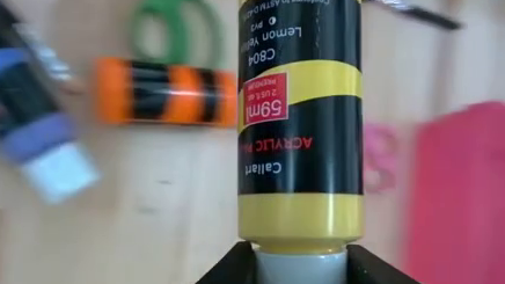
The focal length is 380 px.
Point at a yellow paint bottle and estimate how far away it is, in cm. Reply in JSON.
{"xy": [301, 212], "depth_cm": 8.7}
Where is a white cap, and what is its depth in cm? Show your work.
Pixel: (59, 172)
Opposite edges: (47, 150), (72, 195)
Size in the image = √((72 − 47)² + (195 − 150)²) = 51 px
Physical size ≈ 2.3 cm
Distance = focal length × physical size ÷ size in the image = 380 × 2.3 ÷ 51 = 17.1 cm
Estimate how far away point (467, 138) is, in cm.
29.4
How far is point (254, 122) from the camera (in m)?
0.092
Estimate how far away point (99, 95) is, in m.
0.184
